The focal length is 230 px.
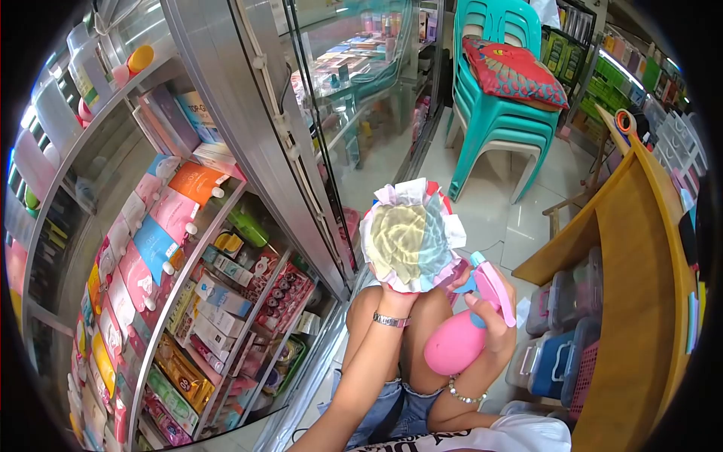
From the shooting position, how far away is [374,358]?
0.306 meters

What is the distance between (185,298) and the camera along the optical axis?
0.391m

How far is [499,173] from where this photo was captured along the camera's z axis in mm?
1082

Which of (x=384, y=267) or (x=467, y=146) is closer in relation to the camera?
(x=384, y=267)

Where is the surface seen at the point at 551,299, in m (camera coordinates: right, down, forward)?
(0.658, 0.243, 0.572)

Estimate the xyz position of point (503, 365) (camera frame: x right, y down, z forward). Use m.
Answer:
(0.180, 0.172, 0.214)

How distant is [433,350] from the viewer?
28.7 cm

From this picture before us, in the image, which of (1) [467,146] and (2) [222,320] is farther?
(1) [467,146]

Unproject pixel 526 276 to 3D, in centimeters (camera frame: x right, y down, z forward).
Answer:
(68.3, 19.4, 76.6)

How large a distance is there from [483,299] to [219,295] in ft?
1.224

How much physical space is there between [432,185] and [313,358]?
708 millimetres

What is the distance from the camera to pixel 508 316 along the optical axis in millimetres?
195

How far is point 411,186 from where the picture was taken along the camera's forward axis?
320mm

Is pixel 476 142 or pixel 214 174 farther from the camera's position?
pixel 476 142

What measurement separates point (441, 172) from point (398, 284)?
98.2cm

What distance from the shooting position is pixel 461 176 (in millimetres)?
847

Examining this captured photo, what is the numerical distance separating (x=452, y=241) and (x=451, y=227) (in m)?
0.019

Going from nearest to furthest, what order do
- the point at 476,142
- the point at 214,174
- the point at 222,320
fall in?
the point at 214,174 → the point at 222,320 → the point at 476,142

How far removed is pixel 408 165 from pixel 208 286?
100.9 centimetres

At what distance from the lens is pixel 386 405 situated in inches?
12.60

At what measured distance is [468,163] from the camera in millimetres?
785

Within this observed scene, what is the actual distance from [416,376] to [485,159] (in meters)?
1.188

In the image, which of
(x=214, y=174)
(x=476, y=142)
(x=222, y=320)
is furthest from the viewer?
(x=476, y=142)
